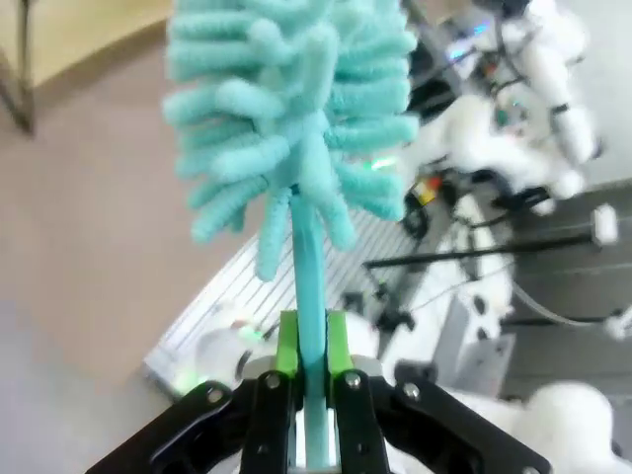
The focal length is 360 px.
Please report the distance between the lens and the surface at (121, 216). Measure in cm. I'd say 52.7 cm.
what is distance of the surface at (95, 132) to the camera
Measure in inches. About 19.8 in from the camera.
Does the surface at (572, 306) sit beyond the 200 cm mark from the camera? Yes
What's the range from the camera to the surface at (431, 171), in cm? I'd say 123.1 cm.
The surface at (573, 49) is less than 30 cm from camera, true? No
